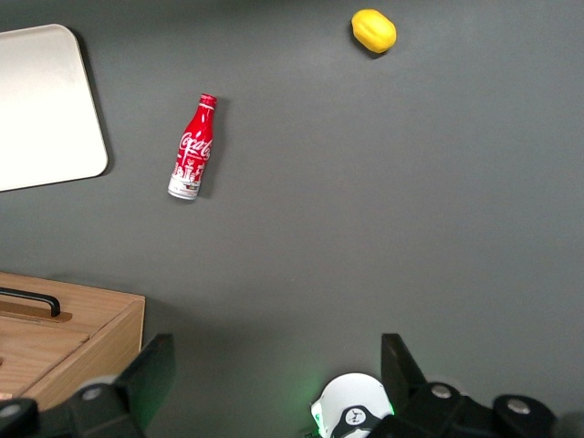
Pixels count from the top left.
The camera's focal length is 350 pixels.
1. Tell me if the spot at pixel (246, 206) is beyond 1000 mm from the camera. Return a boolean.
false
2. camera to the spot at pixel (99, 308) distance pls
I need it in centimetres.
65.1 cm
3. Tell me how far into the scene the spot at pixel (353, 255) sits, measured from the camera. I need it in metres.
0.713 m
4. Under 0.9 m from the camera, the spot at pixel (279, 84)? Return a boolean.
true
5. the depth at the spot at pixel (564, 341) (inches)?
29.6 in
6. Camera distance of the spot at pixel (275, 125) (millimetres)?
660 mm
